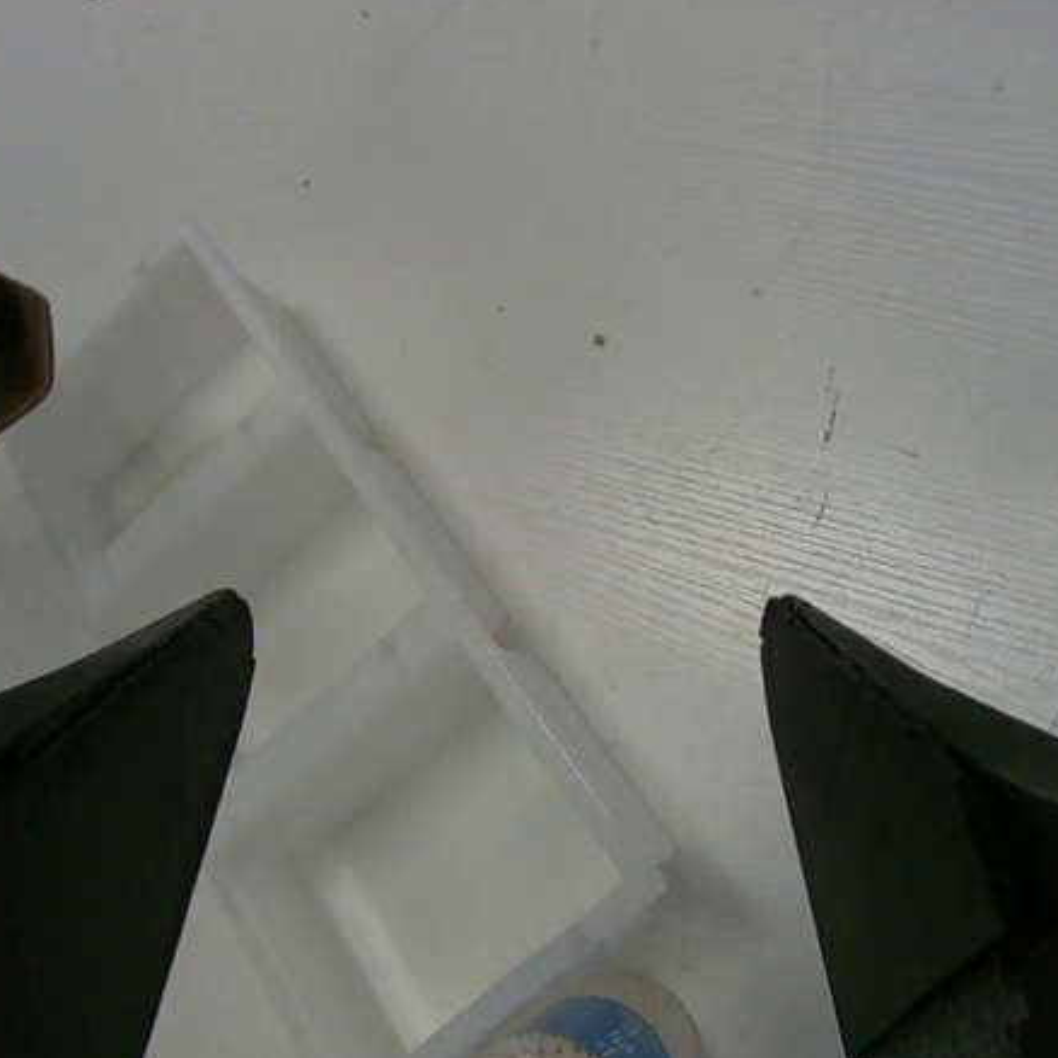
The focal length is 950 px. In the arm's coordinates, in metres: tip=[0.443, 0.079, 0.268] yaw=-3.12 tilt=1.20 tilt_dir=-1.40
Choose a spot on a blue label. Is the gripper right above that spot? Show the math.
Blue label: pixel (602, 1025)
Where the gripper would land: (756, 720)
Error right in the picture ≈ -0.046 m
Error up in the picture ≈ -0.101 m
Picture right, in the arm's axes = (cos(yaw), sin(yaw)) = (cos(-3.12), sin(-3.12)) = (-1.000, -0.022)
Picture up, in the arm's axes = (-sin(yaw), cos(yaw)) = (0.022, -1.000)
Move = error right × picture right + error up × picture up = -0.046 × (-1.000, -0.022) + (-0.101) × (0.022, -1.000) = (0.044, 0.102) m
Target = tip + move = (0.443, 0.079) + (0.044, 0.102) = (0.487, 0.181) m
Length of the move = √(0.044² + 0.102²) = 0.111 m
Lined up (within 0.02 m)? 0.111 ≥ 0.02, so no
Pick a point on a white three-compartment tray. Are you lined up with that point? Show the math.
White three-compartment tray: pixel (436, 844)
Where the gripper would land: (756, 720)
Error right in the picture ≈ -0.140 m
Error up in the picture ≈ -0.050 m
Picture right, in the arm's axes = (cos(yaw), sin(yaw)) = (cos(-3.12), sin(-3.12)) = (-1.000, -0.022)
Picture up, in the arm's axes = (-sin(yaw), cos(yaw)) = (0.022, -1.000)
Move = error right × picture right + error up × picture up = -0.140 × (-1.000, -0.022) + (-0.050) × (0.022, -1.000) = (0.139, 0.053) m
Target = tip + move = (0.443, 0.079) + (0.139, 0.053) = (0.582, 0.132) m
Length of the move = √(0.139² + 0.053²) = 0.149 m
Lined up (within 0.02 m)? 0.149 ≥ 0.02, so no
